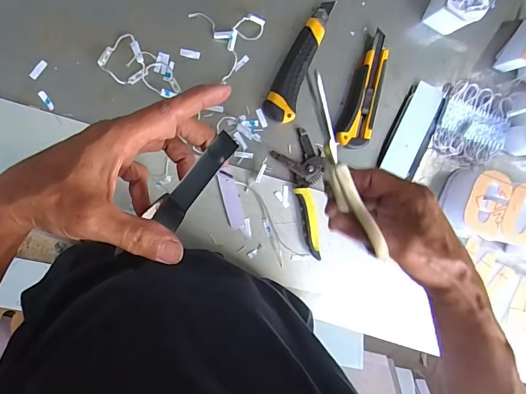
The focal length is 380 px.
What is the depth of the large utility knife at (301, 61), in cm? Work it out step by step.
Edges: (322, 2), (279, 122)
True size parallel to the image plane ≈ 16.6 cm
Size in pixels = sqrt((322 - 279)^2 + (122 - 2)^2) = 127 px
Depth = focal length * true size / size in pixels = 380 * 16.6 / 127 = 49.7 cm
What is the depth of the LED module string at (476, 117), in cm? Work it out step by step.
Edges: (481, 85), (463, 162)
True size parallel to the image plane ≈ 11.0 cm
Size in pixels = sqrt((481 - 463)^2 + (162 - 85)^2) = 79 px
Depth = focal length * true size / size in pixels = 380 * 11.0 / 79 = 52.9 cm
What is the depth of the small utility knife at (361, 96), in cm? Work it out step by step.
Edges: (385, 34), (347, 148)
True size parallel to the image plane ≈ 16.0 cm
Size in pixels = sqrt((385 - 347)^2 + (148 - 34)^2) = 120 px
Depth = focal length * true size / size in pixels = 380 * 16.0 / 120 = 50.7 cm
